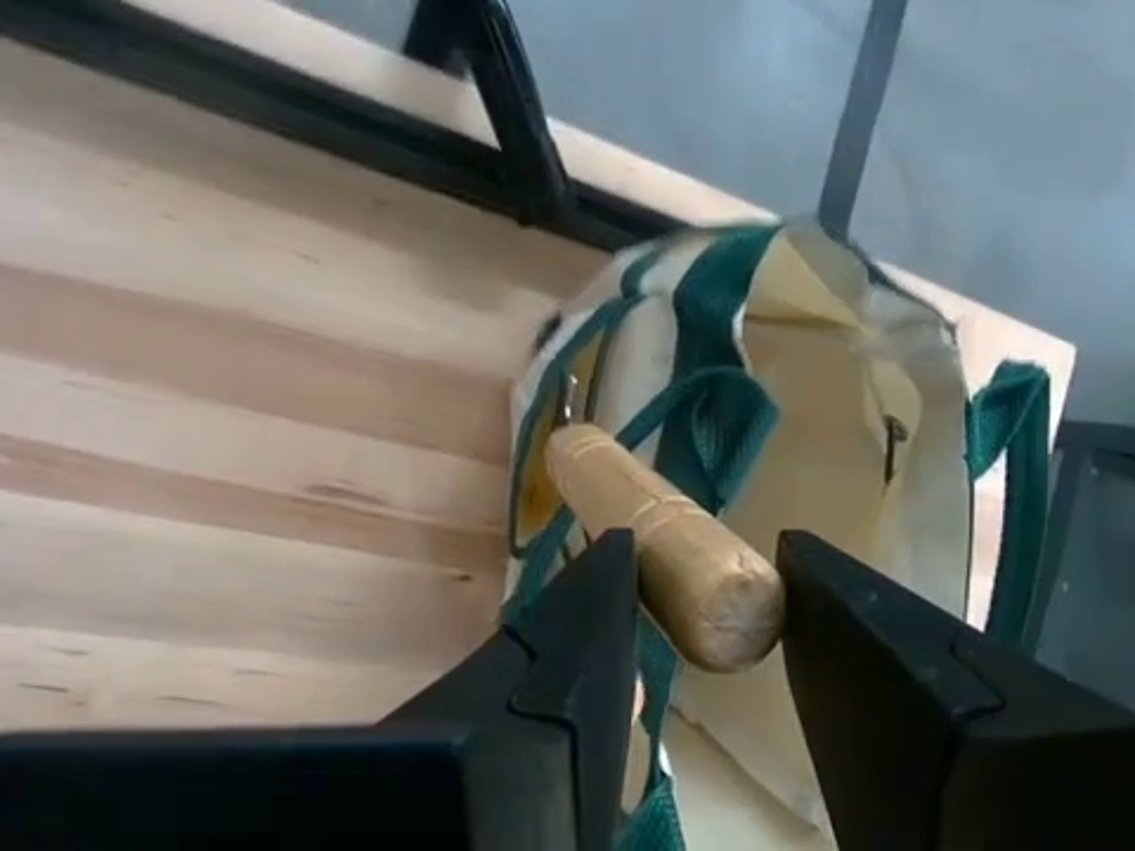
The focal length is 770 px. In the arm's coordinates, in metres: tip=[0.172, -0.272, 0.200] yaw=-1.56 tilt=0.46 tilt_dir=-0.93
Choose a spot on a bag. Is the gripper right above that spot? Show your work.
Bag: pixel (729, 405)
Going straight down, the gripper lands at: (720, 557)
Error right in the image: about 0.031 m
Error up in the image: about 0.018 m
Image right, in the arm's axes = (cos(yaw), sin(yaw)) = (cos(-1.56), sin(-1.56)) = (0.011, -1.000)
Image up, in the arm's axes = (-sin(yaw), cos(yaw)) = (1.000, 0.011)
Move = error right * image right + error up * image up = 0.031 * (0.011, -1.000) + 0.018 * (1.000, 0.011) = (0.018, -0.031) m
New position = tip + move = (0.172, -0.272) + (0.018, -0.031) = (0.190, -0.303) m
Distance to move = sqrt(0.018^2 + (-0.031)^2) = 0.036 m
Lined up (within 0.02 m)? 0.036 >= 0.02, so no
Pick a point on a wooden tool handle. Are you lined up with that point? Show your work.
Wooden tool handle: pixel (712, 587)
Going straight down, the gripper lands at: (720, 557)
Error right in the image: about -0.008 m
Error up in the image: about 0.001 m
Image right, in the arm's axes = (cos(yaw), sin(yaw)) = (cos(-1.56), sin(-1.56)) = (0.011, -1.000)
Image up, in the arm's axes = (-sin(yaw), cos(yaw)) = (1.000, 0.011)
Move = error right * image right + error up * image up = -0.008 * (0.011, -1.000) + 0.001 * (1.000, 0.011) = (0.001, 0.008) m
New position = tip + move = (0.172, -0.272) + (0.001, 0.008) = (0.173, -0.264) m
Distance to move = sqrt(0.001^2 + 0.008^2) = 0.008 m
Lined up (within 0.02 m)? 0.008 < 0.02, so yes
